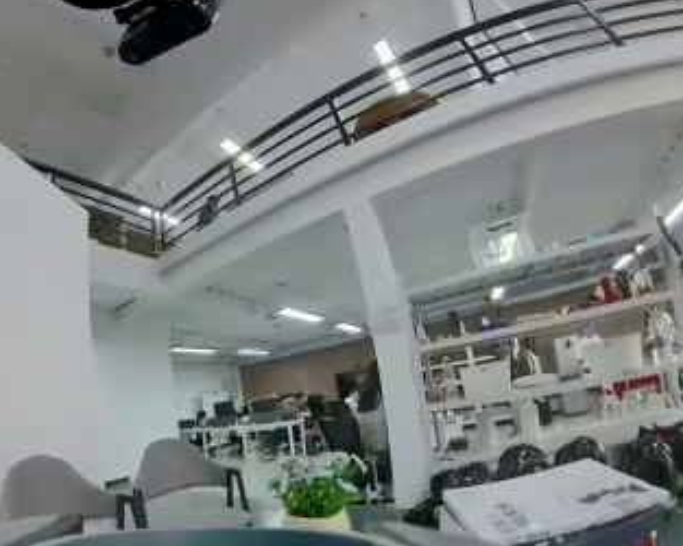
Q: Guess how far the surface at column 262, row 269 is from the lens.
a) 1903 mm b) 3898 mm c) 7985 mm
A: b)
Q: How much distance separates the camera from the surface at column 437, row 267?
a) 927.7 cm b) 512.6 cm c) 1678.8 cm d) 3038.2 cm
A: b)
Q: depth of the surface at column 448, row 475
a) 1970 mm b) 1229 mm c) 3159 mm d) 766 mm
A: a)
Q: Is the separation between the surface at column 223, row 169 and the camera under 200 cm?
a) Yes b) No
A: b)
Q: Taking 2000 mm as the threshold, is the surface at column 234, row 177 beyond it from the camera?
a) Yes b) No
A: a)
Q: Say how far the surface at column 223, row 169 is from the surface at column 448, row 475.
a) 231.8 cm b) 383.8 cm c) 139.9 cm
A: b)
